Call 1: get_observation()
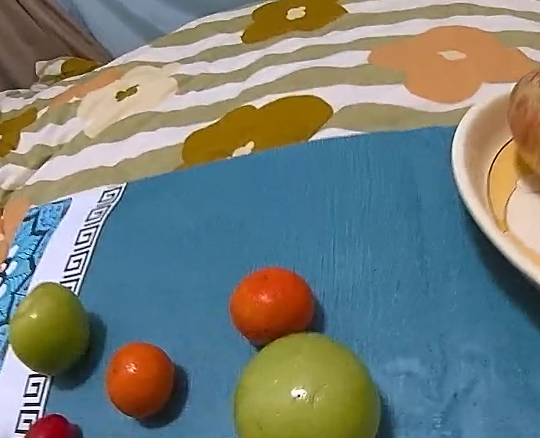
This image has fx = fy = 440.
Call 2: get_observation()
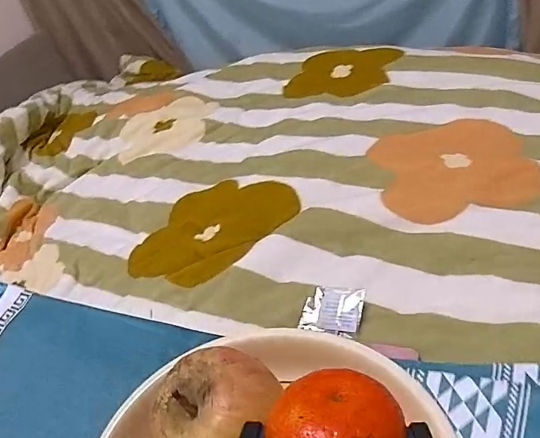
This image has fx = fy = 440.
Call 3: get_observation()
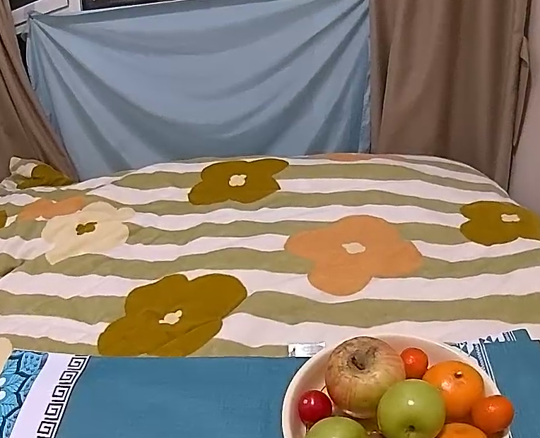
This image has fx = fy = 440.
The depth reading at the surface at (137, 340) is 754 millimetres.
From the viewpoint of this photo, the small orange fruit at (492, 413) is 287 millimetres away.
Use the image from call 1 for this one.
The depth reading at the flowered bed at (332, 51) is 815 millimetres.
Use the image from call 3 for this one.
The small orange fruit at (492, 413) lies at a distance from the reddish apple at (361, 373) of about 116 millimetres.
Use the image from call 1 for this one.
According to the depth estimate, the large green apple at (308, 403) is 129 millimetres from the camera.
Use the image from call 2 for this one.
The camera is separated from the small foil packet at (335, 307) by 498 millimetres.
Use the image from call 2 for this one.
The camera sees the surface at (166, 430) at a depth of 170 millimetres.
